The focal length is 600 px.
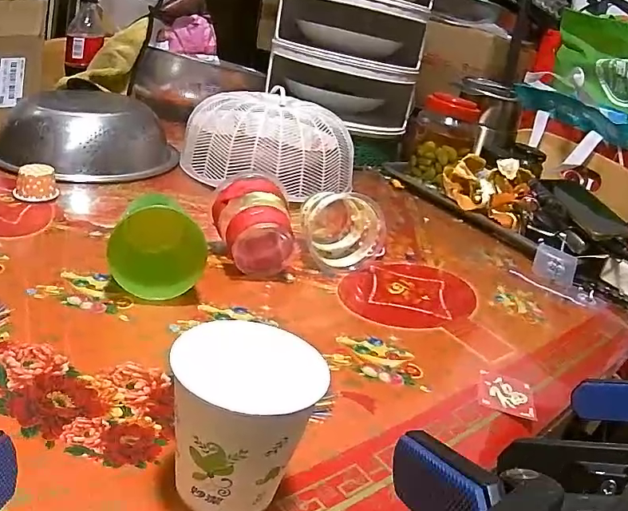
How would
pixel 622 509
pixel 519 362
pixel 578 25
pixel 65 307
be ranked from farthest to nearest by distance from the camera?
pixel 578 25
pixel 519 362
pixel 65 307
pixel 622 509

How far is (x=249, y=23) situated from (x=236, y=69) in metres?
0.644

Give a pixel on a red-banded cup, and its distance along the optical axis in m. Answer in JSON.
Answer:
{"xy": [256, 226], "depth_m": 0.480}

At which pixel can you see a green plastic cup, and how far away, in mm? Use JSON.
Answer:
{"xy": [156, 250], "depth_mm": 419}

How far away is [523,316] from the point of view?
1.845ft

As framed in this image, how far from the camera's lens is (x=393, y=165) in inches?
35.28

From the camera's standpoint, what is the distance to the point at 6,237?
1.553 ft

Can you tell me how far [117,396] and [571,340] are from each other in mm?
428

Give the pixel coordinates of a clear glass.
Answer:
(344,230)

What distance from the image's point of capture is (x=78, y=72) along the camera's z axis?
0.826m

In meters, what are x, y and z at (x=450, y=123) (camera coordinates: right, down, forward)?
(0.197, -0.186, 0.816)

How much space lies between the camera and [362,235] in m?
0.567

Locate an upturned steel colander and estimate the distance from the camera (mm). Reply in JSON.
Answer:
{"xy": [80, 138], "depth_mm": 636}

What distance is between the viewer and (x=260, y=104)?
2.305 feet

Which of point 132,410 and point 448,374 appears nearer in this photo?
point 132,410

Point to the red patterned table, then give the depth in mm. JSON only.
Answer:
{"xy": [412, 358], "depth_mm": 450}

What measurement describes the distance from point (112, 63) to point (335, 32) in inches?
13.16

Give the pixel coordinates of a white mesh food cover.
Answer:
(268, 142)

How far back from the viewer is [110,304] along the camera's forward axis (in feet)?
1.374

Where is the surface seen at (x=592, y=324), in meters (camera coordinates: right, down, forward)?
(0.303, 0.067, 0.589)

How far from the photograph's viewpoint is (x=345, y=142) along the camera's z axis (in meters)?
0.739

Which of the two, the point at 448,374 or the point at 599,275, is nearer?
the point at 448,374

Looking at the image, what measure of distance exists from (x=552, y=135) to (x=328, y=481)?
41.98 inches
